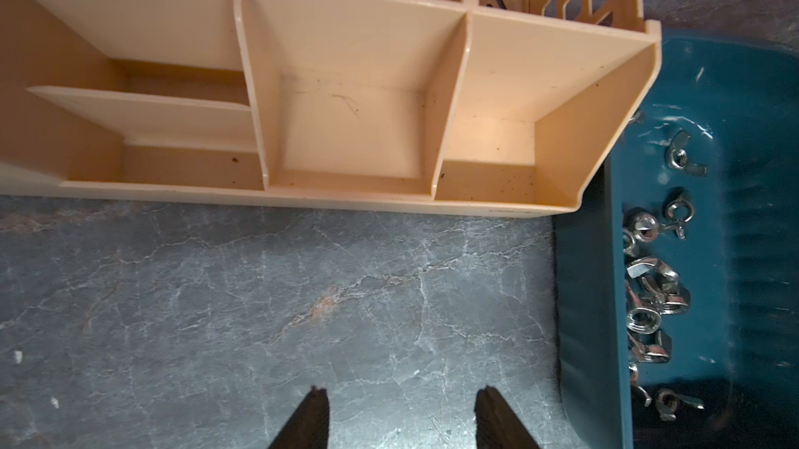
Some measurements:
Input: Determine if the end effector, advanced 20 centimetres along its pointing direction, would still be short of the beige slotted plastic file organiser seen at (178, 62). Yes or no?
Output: no
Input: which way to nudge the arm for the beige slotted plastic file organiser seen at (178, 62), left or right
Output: My answer: left.
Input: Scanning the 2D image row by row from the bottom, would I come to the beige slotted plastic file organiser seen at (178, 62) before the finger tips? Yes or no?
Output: No.
